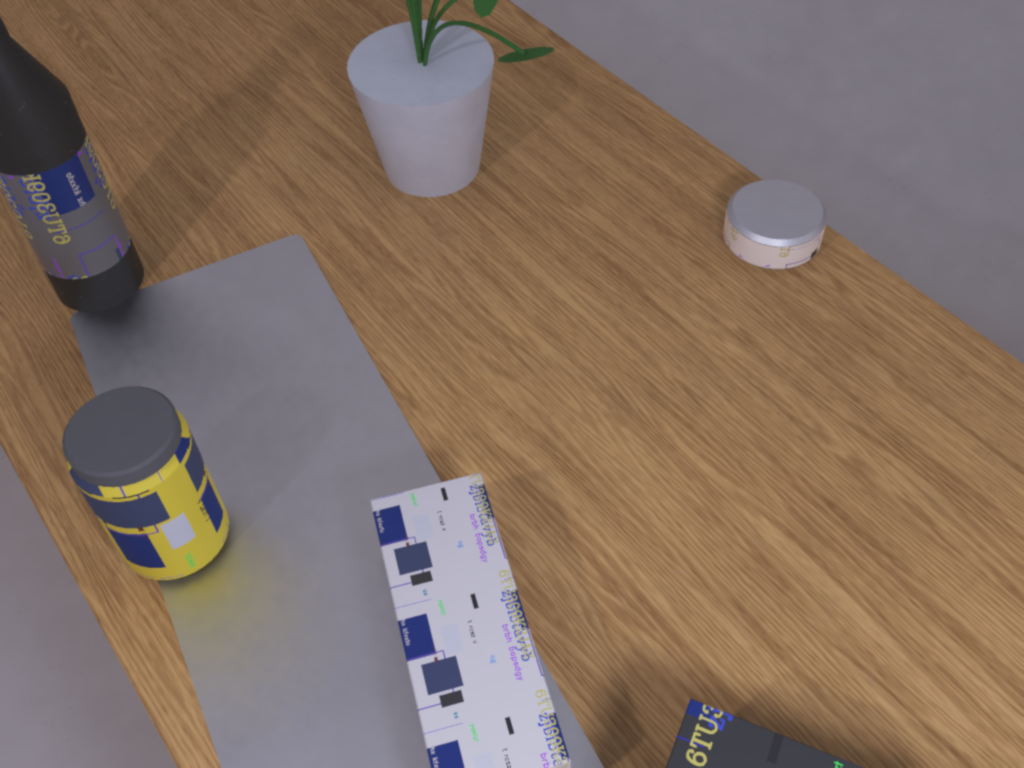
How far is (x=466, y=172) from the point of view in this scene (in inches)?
38.93

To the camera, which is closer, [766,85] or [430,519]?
[430,519]

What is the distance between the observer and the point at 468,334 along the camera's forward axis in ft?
2.910

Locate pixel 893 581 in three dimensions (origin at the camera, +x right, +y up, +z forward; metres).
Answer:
(0.262, -0.135, 0.731)

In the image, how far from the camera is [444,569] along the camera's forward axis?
0.668 metres

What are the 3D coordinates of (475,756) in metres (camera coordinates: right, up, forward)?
(-0.020, -0.207, 0.593)

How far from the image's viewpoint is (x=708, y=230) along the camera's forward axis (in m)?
0.956

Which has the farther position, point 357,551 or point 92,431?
point 357,551

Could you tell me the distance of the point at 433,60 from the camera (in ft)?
3.068

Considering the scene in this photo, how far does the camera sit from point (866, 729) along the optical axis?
0.667 meters

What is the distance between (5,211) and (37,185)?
9.08 inches

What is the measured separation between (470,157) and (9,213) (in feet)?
1.437

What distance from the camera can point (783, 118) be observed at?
7.115ft

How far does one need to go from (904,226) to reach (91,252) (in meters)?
1.533

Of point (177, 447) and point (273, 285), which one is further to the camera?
point (273, 285)

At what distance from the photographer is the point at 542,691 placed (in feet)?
2.020

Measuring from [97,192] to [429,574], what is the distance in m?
0.429
